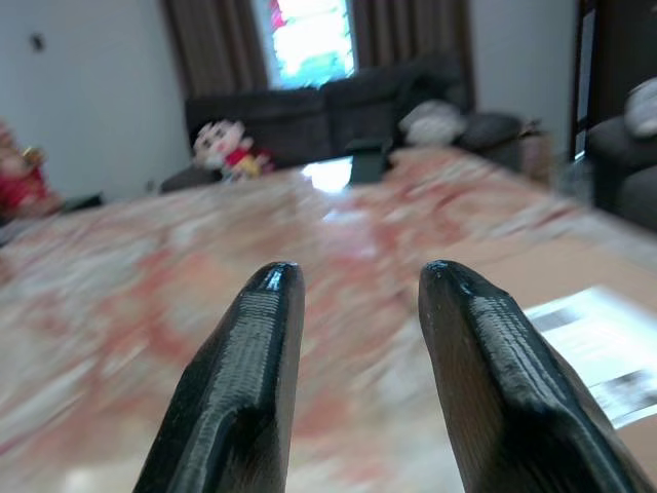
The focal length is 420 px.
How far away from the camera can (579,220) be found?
443mm

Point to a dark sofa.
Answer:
(338, 109)

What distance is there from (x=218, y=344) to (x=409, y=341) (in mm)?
258

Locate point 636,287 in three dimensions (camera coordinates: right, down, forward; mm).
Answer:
(231, 35, 311)

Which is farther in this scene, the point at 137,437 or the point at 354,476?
the point at 137,437

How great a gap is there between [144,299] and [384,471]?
13.32 inches

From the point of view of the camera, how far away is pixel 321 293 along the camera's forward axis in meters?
0.392

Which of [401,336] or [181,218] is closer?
[401,336]

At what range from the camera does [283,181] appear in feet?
2.825

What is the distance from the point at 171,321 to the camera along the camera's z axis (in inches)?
15.44

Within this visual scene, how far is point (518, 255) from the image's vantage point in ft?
1.288

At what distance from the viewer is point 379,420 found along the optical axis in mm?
245

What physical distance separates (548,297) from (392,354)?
130mm

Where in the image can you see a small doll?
[228,143]

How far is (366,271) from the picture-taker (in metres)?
0.417

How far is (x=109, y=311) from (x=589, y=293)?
0.455 meters

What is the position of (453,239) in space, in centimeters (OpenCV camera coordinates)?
(13.1, -0.2, 45.1)

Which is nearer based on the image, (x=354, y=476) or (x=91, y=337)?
(x=354, y=476)

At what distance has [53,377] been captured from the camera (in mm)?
344
